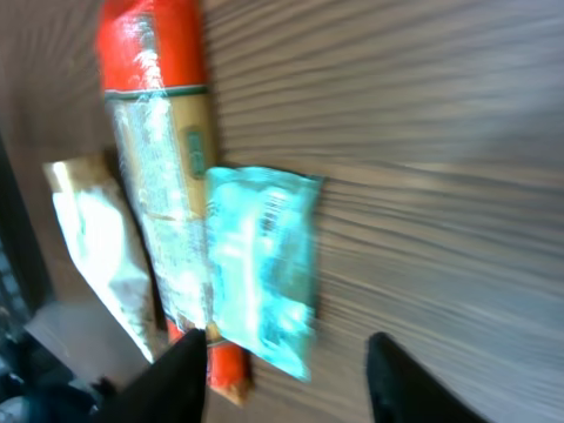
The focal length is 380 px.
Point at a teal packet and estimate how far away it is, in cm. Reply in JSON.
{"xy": [262, 199], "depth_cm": 21.5}
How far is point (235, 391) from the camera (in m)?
0.305
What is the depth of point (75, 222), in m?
0.321
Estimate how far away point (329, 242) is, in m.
0.223
